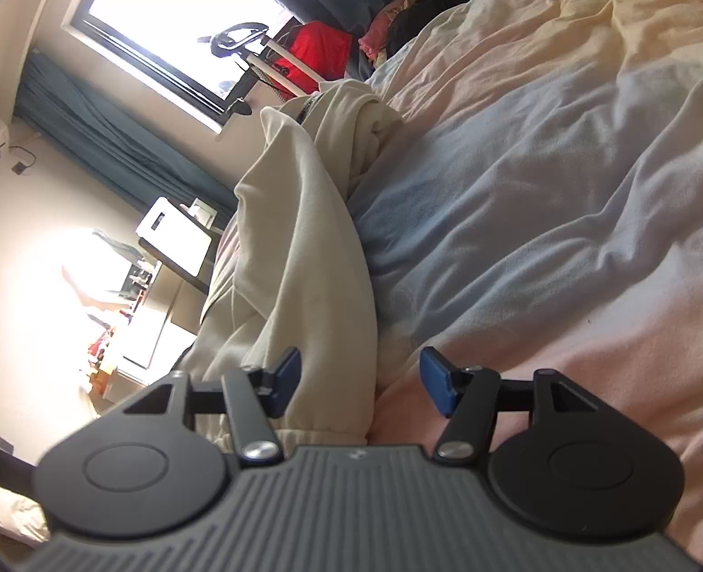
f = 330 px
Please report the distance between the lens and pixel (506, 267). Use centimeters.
About 18 centimeters
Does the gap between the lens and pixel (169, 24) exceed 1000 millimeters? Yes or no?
Yes
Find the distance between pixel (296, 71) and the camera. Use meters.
About 1.17 meters
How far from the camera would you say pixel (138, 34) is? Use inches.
About 51 inches
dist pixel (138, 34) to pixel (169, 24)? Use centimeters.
About 24 centimeters
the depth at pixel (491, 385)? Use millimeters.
About 83 millimeters
